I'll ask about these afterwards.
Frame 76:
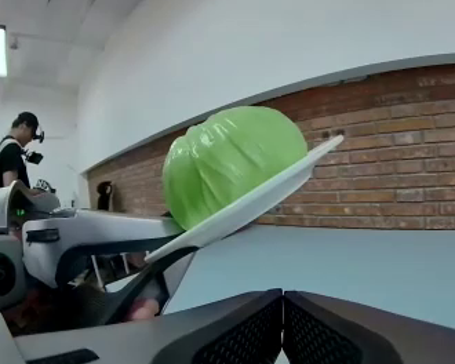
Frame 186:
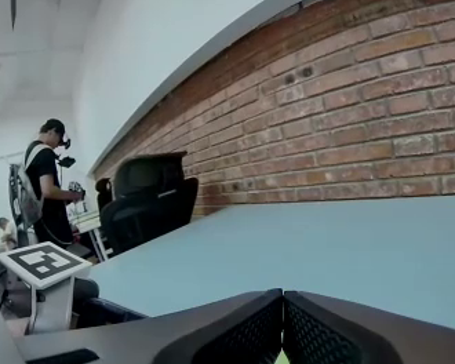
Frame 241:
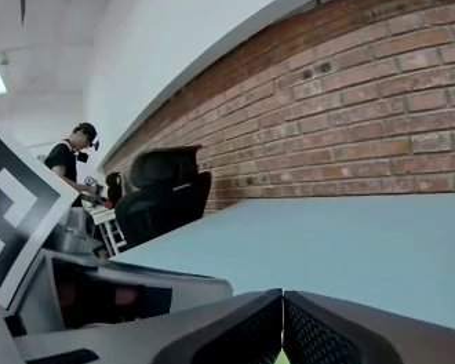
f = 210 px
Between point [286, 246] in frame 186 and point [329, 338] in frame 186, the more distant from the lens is point [286, 246] in frame 186.
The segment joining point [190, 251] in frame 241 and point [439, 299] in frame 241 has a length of 0.5m.
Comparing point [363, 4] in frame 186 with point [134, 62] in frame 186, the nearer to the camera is point [363, 4] in frame 186.
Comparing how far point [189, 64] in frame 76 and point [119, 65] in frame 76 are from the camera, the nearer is point [189, 64] in frame 76.
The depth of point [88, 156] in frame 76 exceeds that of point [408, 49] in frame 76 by 2.6m.
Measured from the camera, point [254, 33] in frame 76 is 0.9m away.
